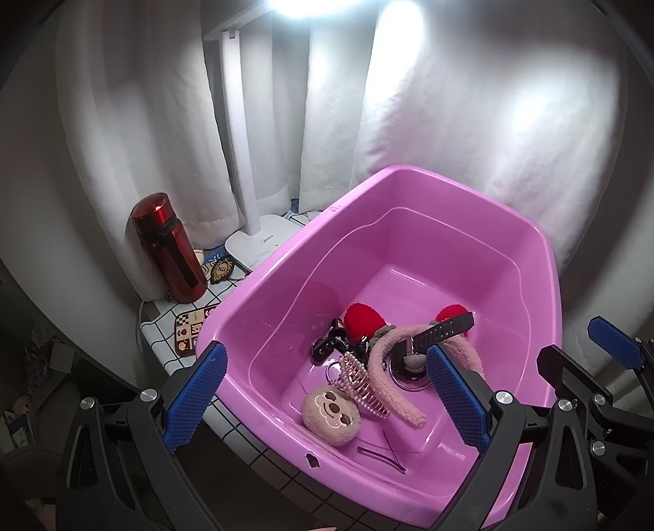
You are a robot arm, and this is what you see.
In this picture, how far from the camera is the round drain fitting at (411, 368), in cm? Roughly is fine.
~30 cm
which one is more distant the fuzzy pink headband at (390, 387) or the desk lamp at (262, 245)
The desk lamp
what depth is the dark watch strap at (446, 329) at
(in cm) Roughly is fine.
~24 cm
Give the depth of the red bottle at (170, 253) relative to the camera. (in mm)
~306 mm
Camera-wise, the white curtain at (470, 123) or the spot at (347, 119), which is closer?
The white curtain at (470, 123)
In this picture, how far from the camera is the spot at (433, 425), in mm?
~262 mm
